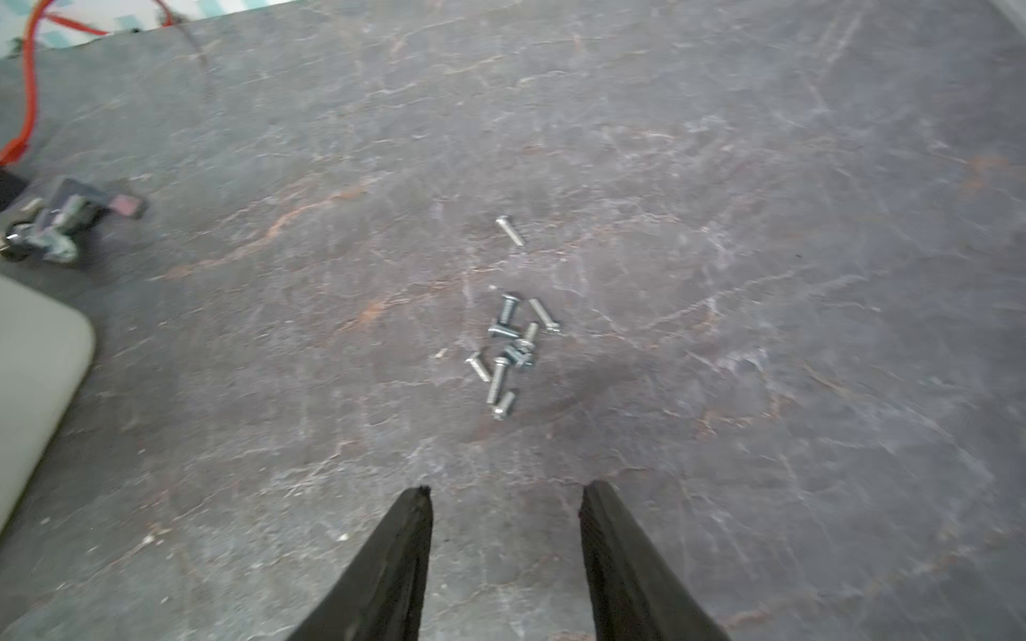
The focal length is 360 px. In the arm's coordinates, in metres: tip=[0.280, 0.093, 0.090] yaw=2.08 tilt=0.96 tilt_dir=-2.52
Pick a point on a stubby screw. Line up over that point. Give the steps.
Stubby screw: pixel (475, 357)
Where the gripper would land: (534, 514)
Offset right in the picture ~ -0.030 m
Offset up in the picture ~ 0.073 m
Picture right, in the arm's axes = (cos(yaw), sin(yaw)) = (cos(2.08), sin(2.08)) = (-0.487, 0.873)
Picture up, in the arm's axes = (-sin(yaw), cos(yaw)) = (-0.873, -0.487)
Move = offset right * picture right + offset up * picture up = -0.030 * (-0.487, 0.873) + 0.073 * (-0.873, -0.487) = (-0.049, -0.062) m
Target = tip + move = (0.280, 0.093) + (-0.049, -0.062) = (0.231, 0.031) m
Length of the move = sqrt((-0.049)**2 + (-0.062)**2) = 0.079 m
Lined up before moving (within 0.02 m)? 0.079 >= 0.02, so no
